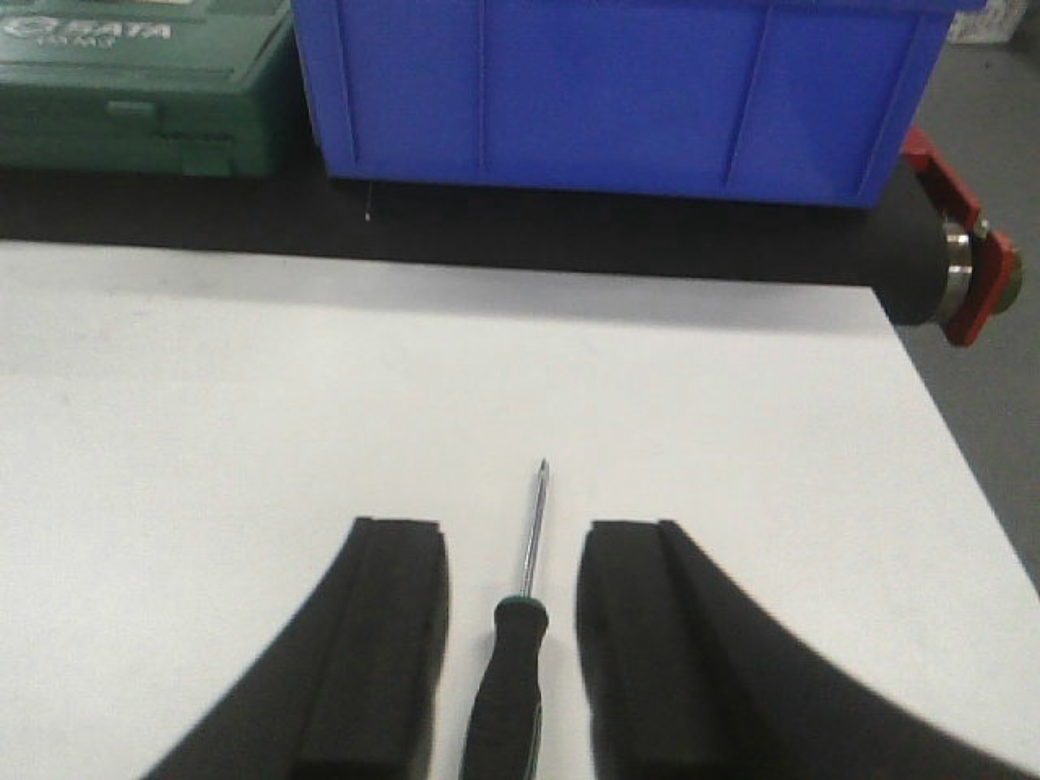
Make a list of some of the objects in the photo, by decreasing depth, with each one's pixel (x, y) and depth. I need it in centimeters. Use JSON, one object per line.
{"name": "red metal clamp", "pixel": [995, 281], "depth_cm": 62.3}
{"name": "green tool case", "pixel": [169, 86], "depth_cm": 60.0}
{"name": "blue plastic bin", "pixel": [797, 101], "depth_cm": 57.9}
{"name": "black screwdriver", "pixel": [502, 735], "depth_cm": 31.7}

